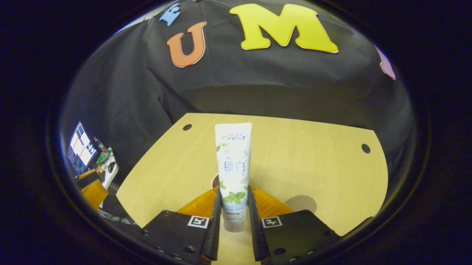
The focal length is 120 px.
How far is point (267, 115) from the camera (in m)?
0.517
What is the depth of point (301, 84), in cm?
35.8
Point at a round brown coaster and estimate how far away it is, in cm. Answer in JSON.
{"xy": [301, 203], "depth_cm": 21.4}
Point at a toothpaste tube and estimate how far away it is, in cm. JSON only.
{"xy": [233, 165], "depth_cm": 11.3}
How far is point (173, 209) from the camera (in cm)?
24.7
